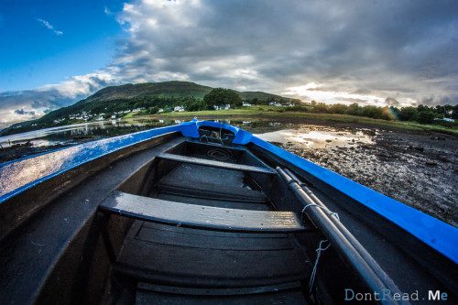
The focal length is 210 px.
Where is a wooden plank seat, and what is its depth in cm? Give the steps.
Position in the image: (200, 215)
Opposite edges: (101, 204), (304, 228)
Apparent span = √((304 − 101)² + (228 − 204)²) = 204 px
True span ≈ 109.3 cm
Distance from the camera = focal length × true span / apparent span = 210 × 109.3 / 204 = 112.5 cm
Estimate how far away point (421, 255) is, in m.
1.06
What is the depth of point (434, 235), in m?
1.04
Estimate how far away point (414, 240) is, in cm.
109.0
